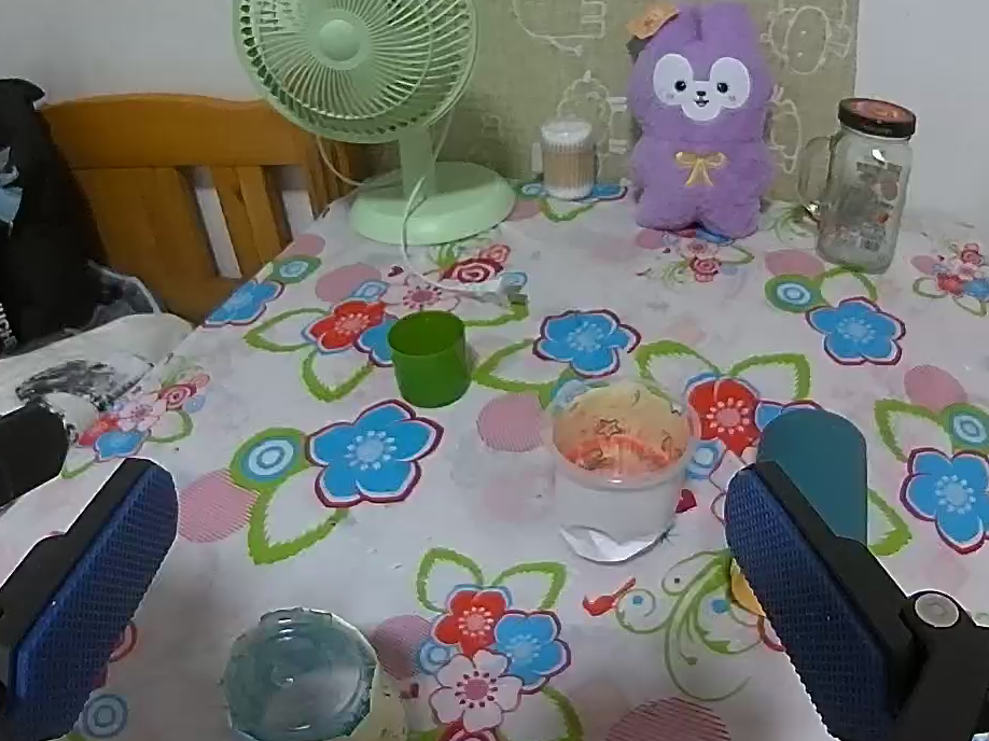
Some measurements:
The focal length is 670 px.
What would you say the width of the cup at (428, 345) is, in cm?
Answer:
4.9
